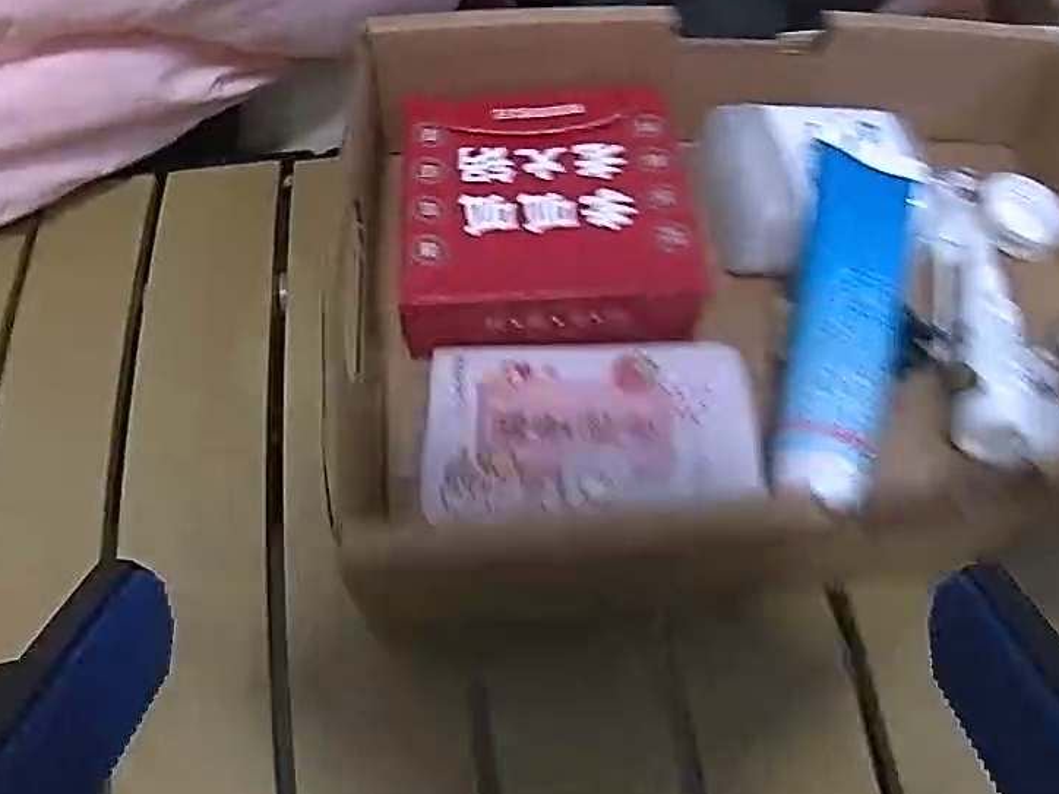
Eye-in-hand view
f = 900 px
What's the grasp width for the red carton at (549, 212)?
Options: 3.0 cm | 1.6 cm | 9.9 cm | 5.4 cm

9.9 cm

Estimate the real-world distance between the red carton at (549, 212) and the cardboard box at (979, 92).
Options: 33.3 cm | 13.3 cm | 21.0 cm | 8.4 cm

21.0 cm

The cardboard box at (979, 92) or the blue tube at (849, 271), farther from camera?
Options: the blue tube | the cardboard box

the cardboard box

